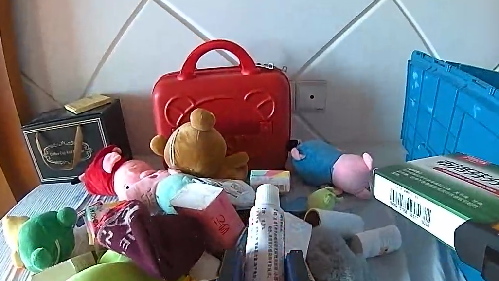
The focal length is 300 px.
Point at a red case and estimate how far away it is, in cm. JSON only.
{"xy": [223, 106], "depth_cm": 56.4}
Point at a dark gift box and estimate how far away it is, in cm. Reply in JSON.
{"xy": [72, 140], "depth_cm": 60.4}
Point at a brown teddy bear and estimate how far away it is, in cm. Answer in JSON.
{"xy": [196, 145], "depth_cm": 49.4}
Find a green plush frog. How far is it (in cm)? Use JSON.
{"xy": [45, 237], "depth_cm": 38.4}
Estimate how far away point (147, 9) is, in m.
0.59
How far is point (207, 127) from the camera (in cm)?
49.3
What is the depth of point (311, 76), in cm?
70.5
